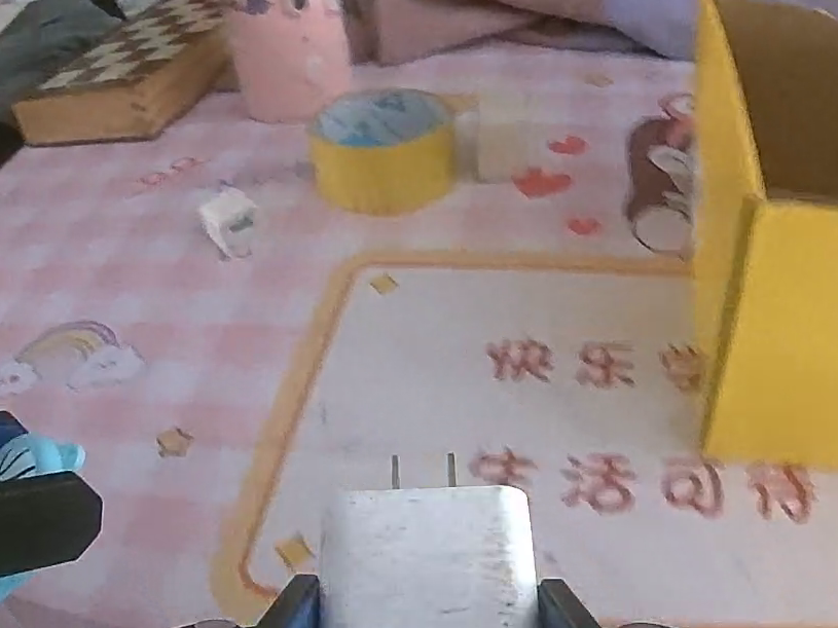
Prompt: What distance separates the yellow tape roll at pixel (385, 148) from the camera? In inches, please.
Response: It's 15.6 in away.

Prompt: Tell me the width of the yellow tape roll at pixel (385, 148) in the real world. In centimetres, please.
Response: Approximately 8.2 cm.

